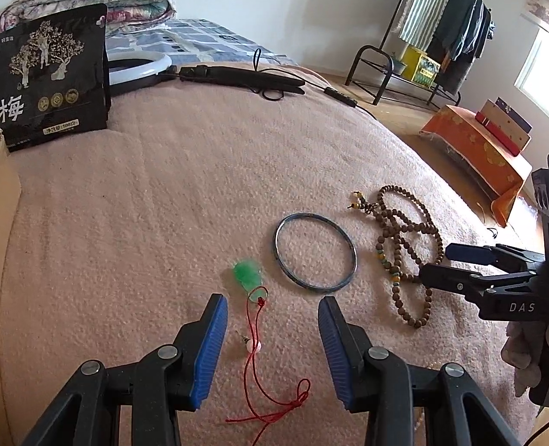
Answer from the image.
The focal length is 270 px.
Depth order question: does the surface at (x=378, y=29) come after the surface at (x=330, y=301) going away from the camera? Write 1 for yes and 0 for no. 1
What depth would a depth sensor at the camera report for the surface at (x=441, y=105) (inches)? It's roughly 96.6 in from the lens.
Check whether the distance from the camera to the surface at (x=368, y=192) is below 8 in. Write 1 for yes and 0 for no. 0
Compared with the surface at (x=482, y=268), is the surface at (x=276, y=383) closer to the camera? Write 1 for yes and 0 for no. 1
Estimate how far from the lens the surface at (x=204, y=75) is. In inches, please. The surface at (x=204, y=75) sits about 14.7 in away.
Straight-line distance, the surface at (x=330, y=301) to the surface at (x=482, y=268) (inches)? Roughly 10.8 in in a straight line.
